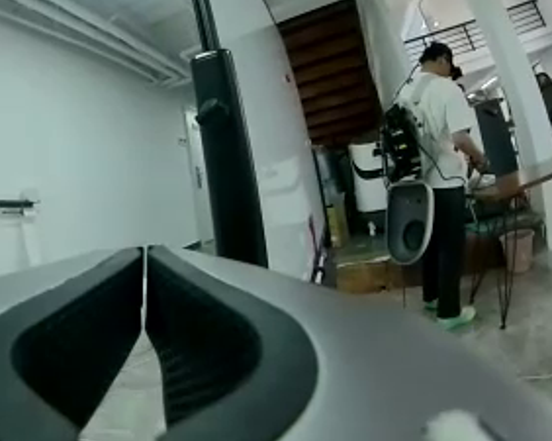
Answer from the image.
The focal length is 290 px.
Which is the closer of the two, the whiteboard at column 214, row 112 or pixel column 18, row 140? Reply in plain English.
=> Should be the whiteboard at column 214, row 112.
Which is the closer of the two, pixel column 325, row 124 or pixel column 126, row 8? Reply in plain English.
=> Should be pixel column 126, row 8.
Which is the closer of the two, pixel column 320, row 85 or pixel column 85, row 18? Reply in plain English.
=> Should be pixel column 85, row 18.
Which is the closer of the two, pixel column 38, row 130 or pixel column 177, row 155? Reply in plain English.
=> Should be pixel column 38, row 130.
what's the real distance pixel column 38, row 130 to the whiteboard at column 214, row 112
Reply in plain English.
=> roughly 2.18m
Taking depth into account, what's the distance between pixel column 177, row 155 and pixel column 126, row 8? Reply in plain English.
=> Just about 1.99m.
